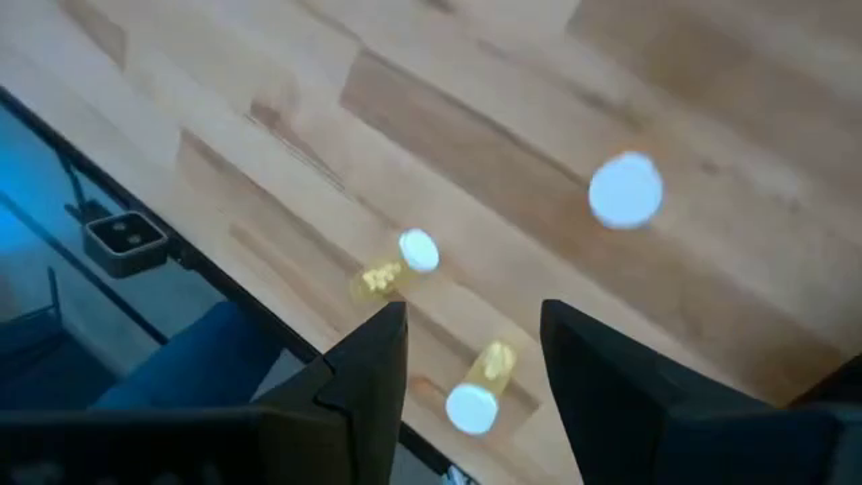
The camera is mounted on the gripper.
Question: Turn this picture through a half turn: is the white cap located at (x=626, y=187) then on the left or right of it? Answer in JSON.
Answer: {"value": "left"}

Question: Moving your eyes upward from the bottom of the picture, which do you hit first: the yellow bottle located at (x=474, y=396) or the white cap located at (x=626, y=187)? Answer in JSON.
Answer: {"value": "the yellow bottle"}

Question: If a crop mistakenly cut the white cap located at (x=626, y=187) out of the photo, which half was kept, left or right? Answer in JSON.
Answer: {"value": "left"}

